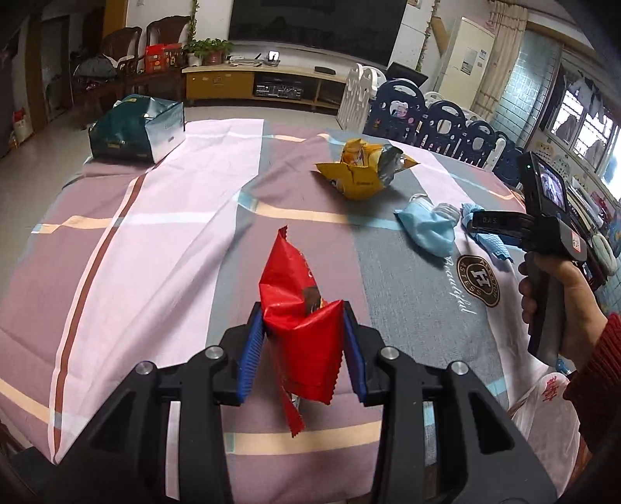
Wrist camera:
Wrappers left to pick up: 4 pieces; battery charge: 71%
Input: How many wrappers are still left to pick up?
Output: 4 pieces
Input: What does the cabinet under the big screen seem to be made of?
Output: It seems to be made of wood.
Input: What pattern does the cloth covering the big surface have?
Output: Wide crossing stripes, like a check
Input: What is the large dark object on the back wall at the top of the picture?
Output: It is a large flat-screen television.
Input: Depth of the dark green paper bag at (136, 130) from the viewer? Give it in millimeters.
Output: approximately 236mm
